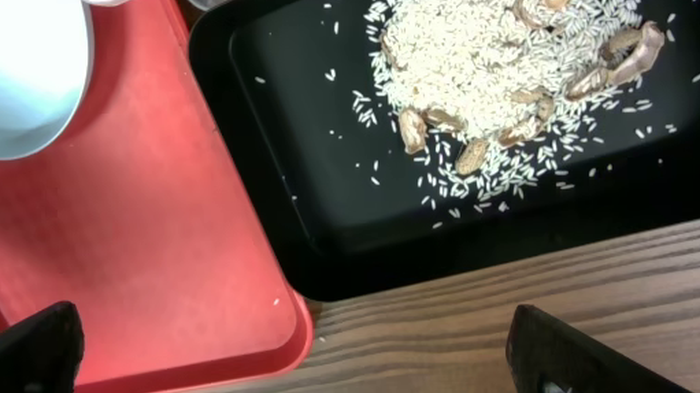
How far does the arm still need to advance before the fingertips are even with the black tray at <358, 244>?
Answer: About 179 mm.
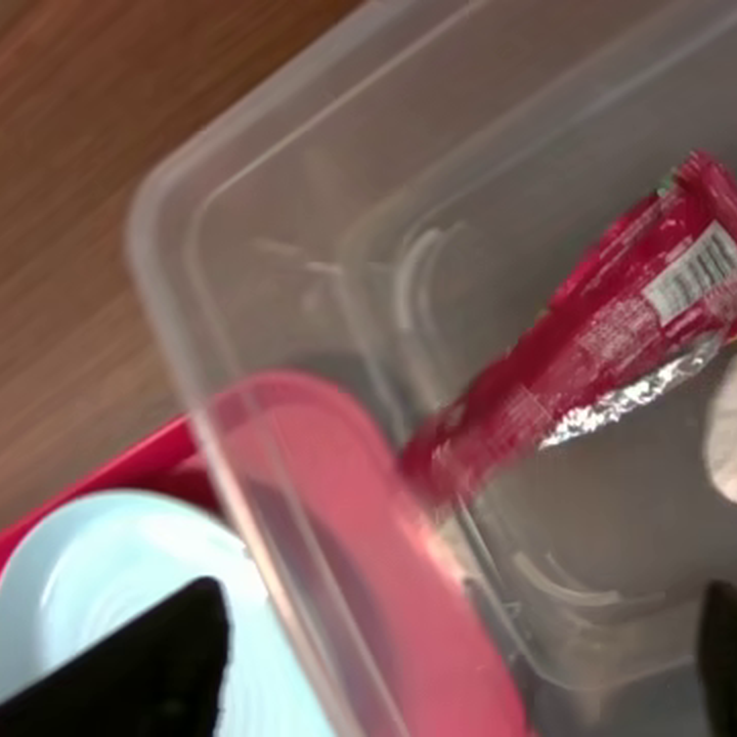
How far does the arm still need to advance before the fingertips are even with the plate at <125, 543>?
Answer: About 151 mm.
